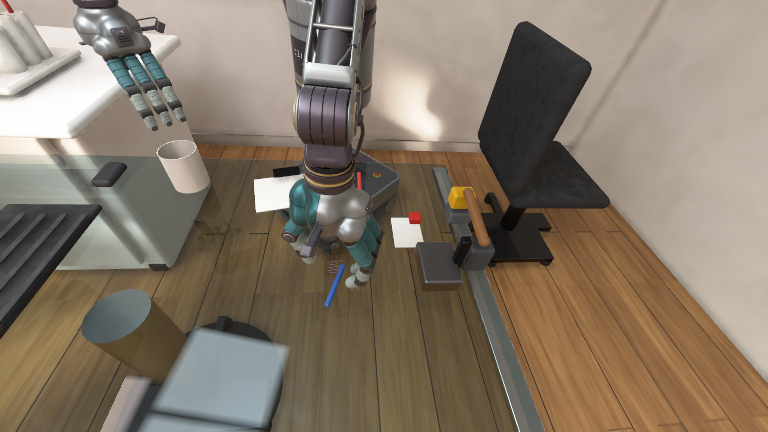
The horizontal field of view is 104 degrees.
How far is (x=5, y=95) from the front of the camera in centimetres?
98.3

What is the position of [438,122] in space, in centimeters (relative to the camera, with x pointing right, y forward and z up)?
(44.2, 244.7, 75.8)

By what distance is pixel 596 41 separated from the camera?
6.891 feet

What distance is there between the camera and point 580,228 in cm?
211.7

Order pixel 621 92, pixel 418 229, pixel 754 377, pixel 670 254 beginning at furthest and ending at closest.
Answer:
pixel 621 92, pixel 670 254, pixel 754 377, pixel 418 229

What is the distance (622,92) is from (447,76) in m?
1.323

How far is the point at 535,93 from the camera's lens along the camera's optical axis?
3.938 ft

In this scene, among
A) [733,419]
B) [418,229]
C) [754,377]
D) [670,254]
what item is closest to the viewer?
[418,229]

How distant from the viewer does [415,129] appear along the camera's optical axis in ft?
8.120

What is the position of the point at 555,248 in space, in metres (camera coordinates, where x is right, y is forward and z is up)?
(1.116, 1.963, -0.211)

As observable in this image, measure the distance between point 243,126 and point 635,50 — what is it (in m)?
2.921

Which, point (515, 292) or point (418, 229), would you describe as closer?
point (418, 229)

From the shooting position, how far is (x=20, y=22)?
1025 millimetres

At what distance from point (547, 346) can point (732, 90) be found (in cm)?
168.8

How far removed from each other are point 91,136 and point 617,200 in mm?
3072

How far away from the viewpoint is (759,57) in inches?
59.29

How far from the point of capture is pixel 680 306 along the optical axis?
5.708 feet

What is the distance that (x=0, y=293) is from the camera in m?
0.667

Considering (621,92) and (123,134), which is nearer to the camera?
(123,134)

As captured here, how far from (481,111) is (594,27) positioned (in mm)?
861

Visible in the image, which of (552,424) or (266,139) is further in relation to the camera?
(266,139)

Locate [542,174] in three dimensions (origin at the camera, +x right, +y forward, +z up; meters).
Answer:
(0.824, 1.569, 0.216)

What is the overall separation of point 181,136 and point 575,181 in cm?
212.8
